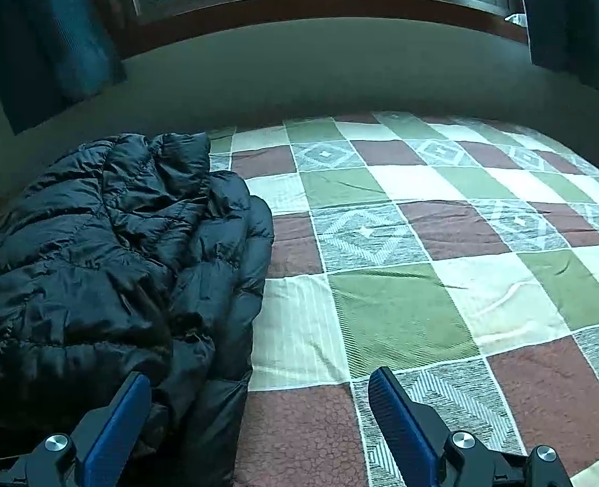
**Question:** Which one's nearer, the surface at (280, 276) or the surface at (95, 59)?
**Answer:** the surface at (280, 276)

**Question:** Which one's nearer, the surface at (142, 314) or the surface at (150, 121)?
**Answer:** the surface at (142, 314)

**Question:** Which one's nearer, the surface at (48, 66) or the surface at (183, 470)?
**Answer:** the surface at (183, 470)

